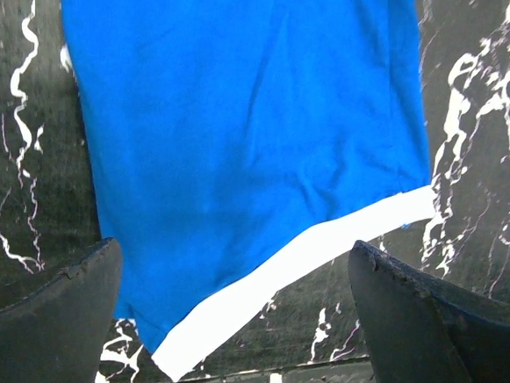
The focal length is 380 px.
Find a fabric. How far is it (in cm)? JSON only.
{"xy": [250, 85], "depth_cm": 18.7}
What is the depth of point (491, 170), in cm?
26.5
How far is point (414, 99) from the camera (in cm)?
21.4
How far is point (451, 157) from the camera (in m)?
0.249
